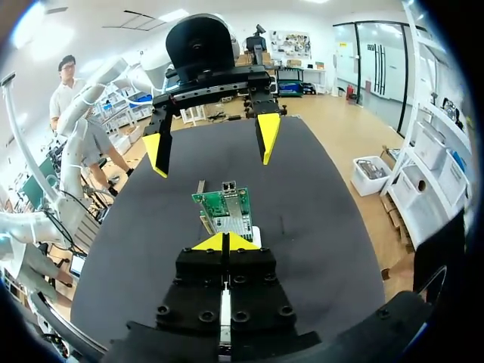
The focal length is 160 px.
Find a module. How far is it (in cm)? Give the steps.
Position in the image: (225, 208)
Opposite edges: (199, 215), (250, 210)
Span in pixels = sqrt((250 - 199)^2 + (215 - 210)^2) = 51 px
Actual span ≈ 6.6 cm
Depth = focal length * actual span / span in pixels = 160 * 6.6 / 51 = 20.7 cm
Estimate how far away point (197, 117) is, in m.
2.792
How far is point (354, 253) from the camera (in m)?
0.198
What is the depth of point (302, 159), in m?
0.415
